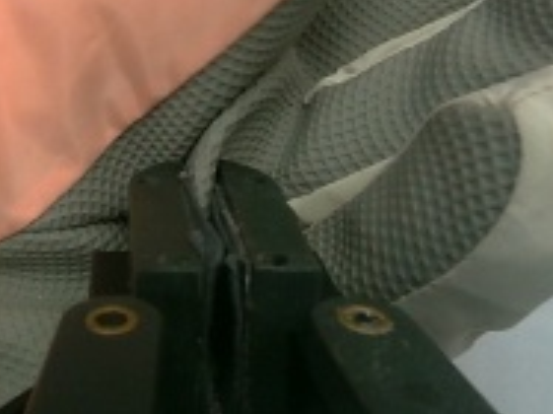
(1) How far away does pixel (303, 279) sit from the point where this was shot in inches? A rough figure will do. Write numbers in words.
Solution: Three inches
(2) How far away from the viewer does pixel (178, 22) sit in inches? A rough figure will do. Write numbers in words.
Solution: Four inches
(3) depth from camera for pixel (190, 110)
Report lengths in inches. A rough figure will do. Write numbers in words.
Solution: Four inches
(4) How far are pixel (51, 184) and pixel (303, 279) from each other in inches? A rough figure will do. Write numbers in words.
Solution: Two inches
